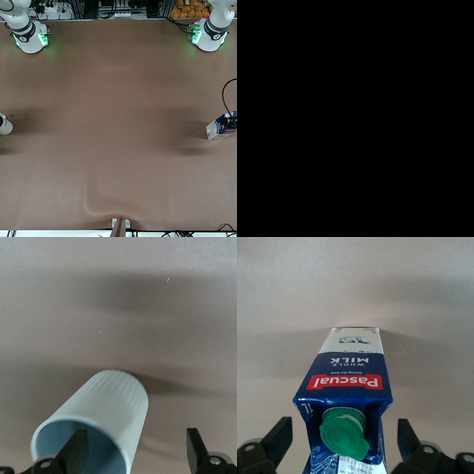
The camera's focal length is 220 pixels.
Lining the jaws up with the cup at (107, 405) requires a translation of one inch to the left and one inch up.
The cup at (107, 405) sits seven inches from the camera.
